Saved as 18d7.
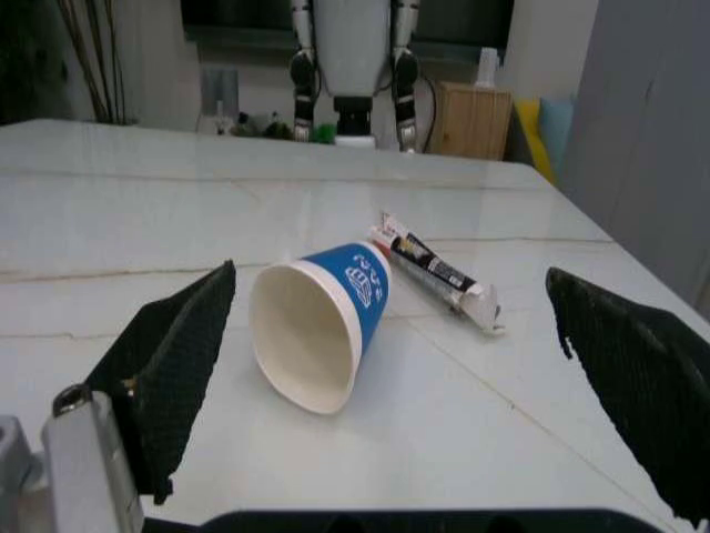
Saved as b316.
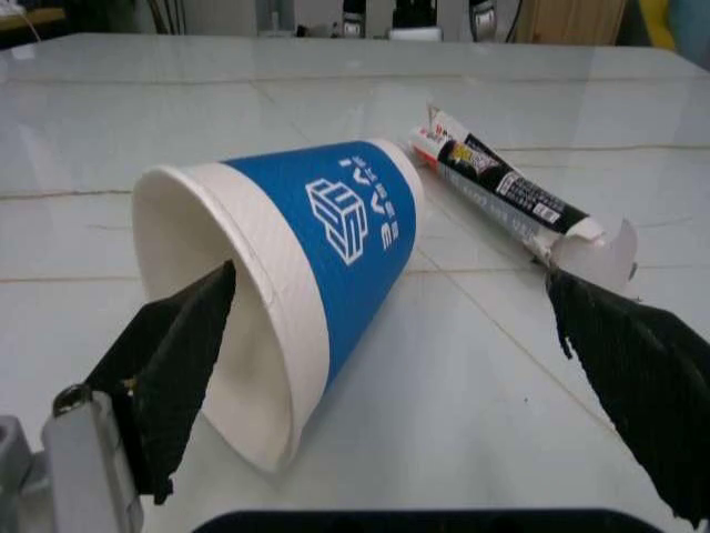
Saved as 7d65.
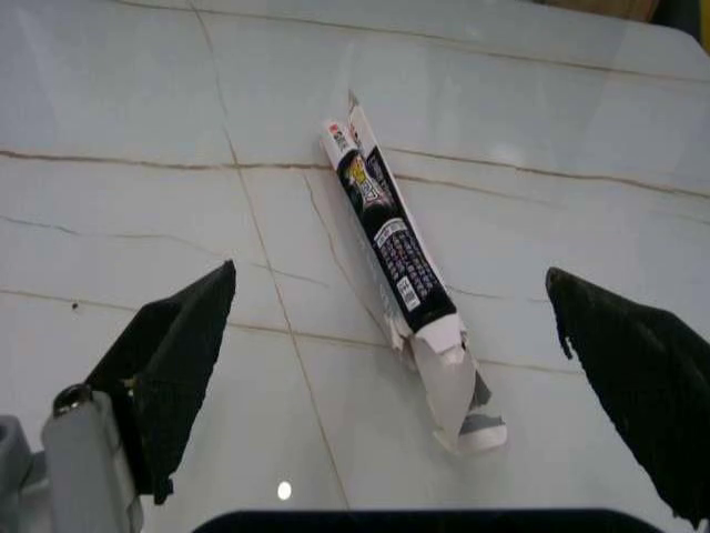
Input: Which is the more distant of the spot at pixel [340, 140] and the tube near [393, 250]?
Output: It would be the spot at pixel [340, 140].
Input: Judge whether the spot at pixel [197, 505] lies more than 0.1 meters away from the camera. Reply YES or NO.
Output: YES
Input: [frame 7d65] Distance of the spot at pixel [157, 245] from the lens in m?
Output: The depth is 0.209 meters.
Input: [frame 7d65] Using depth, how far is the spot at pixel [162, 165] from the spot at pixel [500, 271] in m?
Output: Around 0.237 meters.
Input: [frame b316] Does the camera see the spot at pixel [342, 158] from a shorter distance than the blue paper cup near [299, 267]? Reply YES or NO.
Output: NO
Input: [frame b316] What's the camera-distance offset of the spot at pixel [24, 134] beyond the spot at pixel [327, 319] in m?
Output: 0.286 meters farther.
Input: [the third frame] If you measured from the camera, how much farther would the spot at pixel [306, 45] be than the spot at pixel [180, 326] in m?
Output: Approximately 0.323 meters.
